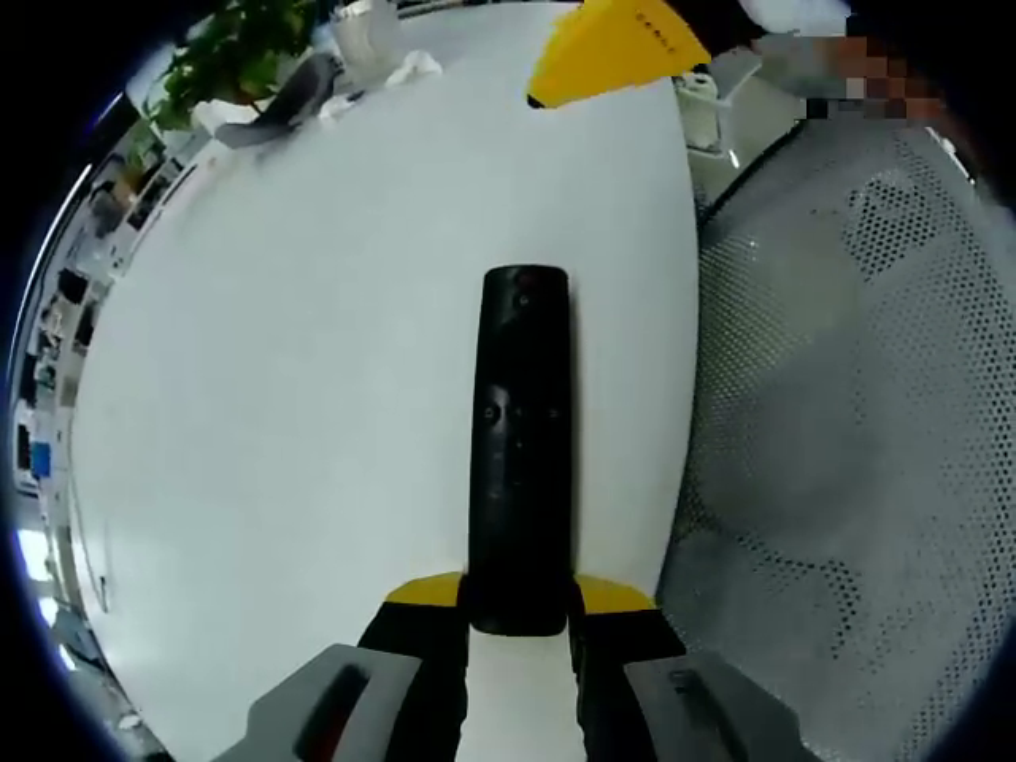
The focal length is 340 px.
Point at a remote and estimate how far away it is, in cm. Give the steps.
Position in the image: (521, 445)
Endpoints: (471, 447), (571, 454)
Apparent size = √((571 - 471)² + (454 - 447)²) = 100 px
Real size ≈ 3.6 cm
Depth = focal length · real size / apparent size = 340 · 3.6 / 100 = 12.2 cm
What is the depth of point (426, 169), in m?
0.18
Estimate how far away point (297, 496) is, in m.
0.13
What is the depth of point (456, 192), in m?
0.17
